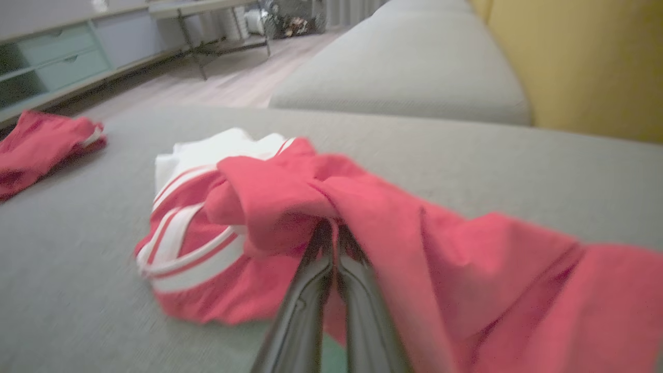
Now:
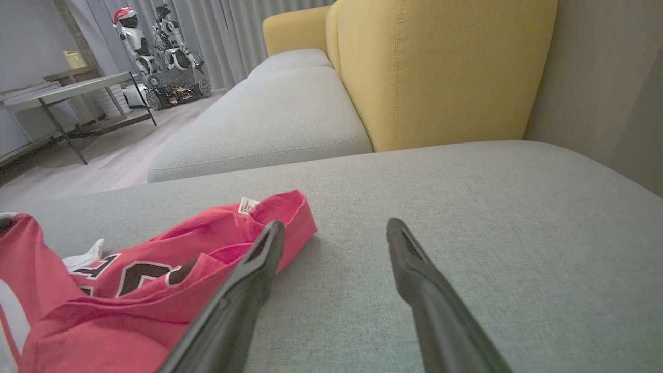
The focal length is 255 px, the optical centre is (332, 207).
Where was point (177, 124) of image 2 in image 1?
[288, 57]
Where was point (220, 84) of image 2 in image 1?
[336, 20]
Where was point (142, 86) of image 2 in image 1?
[264, 11]
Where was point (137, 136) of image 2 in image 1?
[251, 62]
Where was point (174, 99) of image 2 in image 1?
[289, 31]
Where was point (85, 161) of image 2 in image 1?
[205, 78]
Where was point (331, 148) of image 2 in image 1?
[482, 113]
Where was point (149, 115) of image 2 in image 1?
[265, 43]
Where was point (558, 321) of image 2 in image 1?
out of view
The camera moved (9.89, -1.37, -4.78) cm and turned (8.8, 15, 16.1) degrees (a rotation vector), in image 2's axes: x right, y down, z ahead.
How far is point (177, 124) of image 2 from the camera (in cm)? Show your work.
Match in image 1: (288, 57)
Lens distortion: small
Without the rotation = (288, 57) rotated by (-8.8, -15, -16.1) degrees = (184, 121)
Disparity in x = 184 - 177 = 7 px, too small to triangulate
Estimated depth ≈ 217.7 cm
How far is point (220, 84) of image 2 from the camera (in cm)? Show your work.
Match in image 1: (336, 20)
Lens distortion: small
Without the rotation = (336, 20) rotated by (-8.8, -15, -16.1) degrees = (226, 81)
Disparity in x = 226 - 220 = 6 px, too small to triangulate
Estimated depth ≈ 336.6 cm
